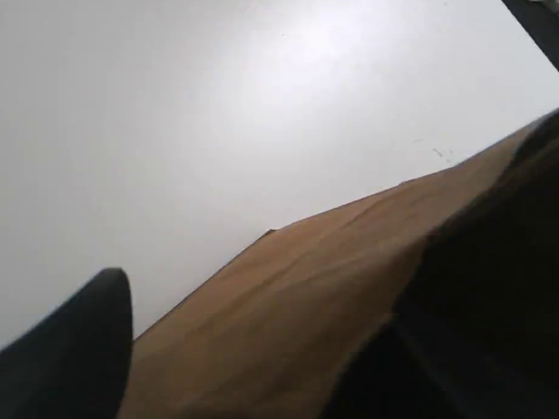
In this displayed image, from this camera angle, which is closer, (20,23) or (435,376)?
(435,376)

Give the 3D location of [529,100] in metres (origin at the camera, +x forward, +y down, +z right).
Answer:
(0.602, -0.116, 0.263)

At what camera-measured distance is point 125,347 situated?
11.3 cm

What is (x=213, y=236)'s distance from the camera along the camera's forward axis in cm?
37.4

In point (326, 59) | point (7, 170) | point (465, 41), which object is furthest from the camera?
point (465, 41)

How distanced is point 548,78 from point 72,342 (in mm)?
664

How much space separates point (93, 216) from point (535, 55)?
1.749 ft

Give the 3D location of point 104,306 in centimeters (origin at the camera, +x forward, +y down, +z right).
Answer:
(9.8, 1.7, -3.2)

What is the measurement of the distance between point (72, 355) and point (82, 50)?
13.23 inches

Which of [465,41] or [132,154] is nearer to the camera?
[132,154]

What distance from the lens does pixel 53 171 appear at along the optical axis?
1.102 feet

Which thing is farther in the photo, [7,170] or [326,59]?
[326,59]

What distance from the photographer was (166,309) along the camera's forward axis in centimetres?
34.4

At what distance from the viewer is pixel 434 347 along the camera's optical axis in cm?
8.8

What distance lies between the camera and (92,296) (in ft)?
0.331

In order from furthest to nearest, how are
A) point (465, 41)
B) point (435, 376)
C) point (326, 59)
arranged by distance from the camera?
point (465, 41) > point (326, 59) > point (435, 376)

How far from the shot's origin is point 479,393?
7.4 cm

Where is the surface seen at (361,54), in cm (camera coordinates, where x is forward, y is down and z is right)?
(50.2, -14.2, 7.4)

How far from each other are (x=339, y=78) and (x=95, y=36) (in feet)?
0.687

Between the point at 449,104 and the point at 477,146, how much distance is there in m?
0.048

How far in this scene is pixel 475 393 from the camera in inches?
2.93

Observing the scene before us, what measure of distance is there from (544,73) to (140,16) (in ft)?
1.513

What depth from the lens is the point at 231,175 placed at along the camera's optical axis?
39.6 cm
